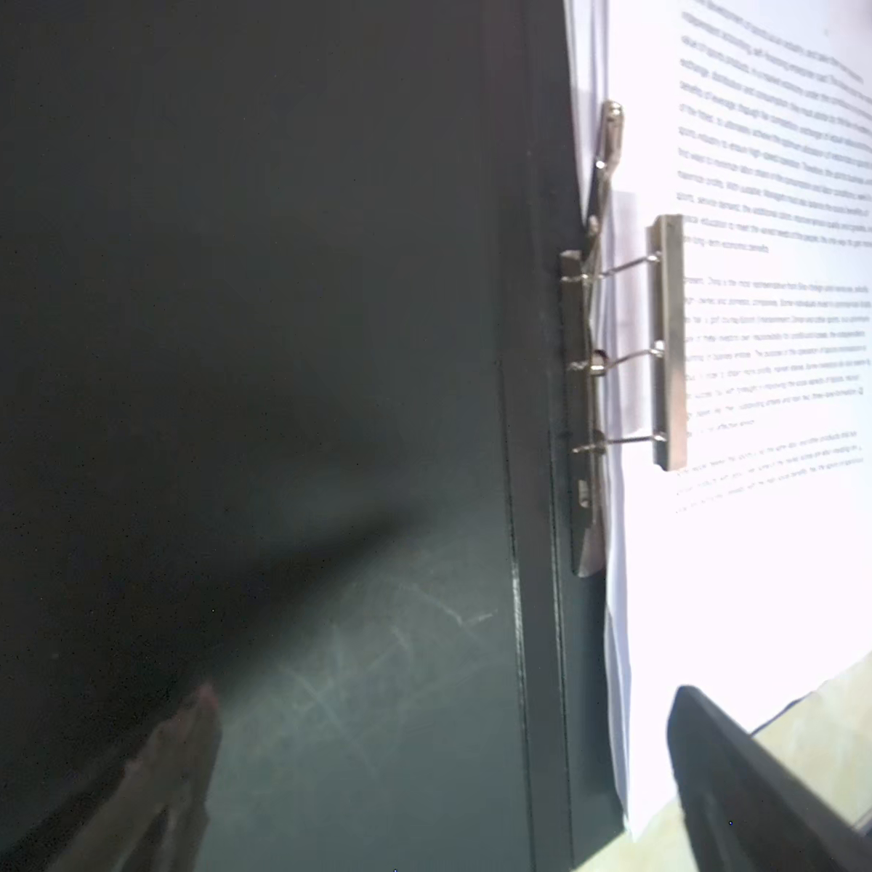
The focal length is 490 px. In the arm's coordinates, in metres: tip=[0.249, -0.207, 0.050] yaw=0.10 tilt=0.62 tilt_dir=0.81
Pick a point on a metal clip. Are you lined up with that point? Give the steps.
Metal clip: at (664, 340)
Going straight down, the gripper lands at: (366, 634)
Offset right in the image ≈ 0.082 m
Offset up in the image ≈ 0.072 m
Image right, in the arm's axes = (cos(yaw), sin(yaw)) = (cos(0.10), sin(0.10)) = (0.995, 0.100)
Image up, in the arm's axes = (-sin(yaw), cos(yaw)) = (-0.100, 0.995)
Move = offset right × image right + offset up × image up = 0.082 × (0.995, 0.100) + 0.072 × (-0.100, 0.995) = (0.074, 0.080) m
New position = tip + move = (0.249, -0.207) + (0.074, 0.080) = (0.323, -0.127) m
Distance to move = √(0.074² + 0.080²) = 0.109 m
Lined up (within 0.02 m)? 0.109 ≥ 0.02, so no
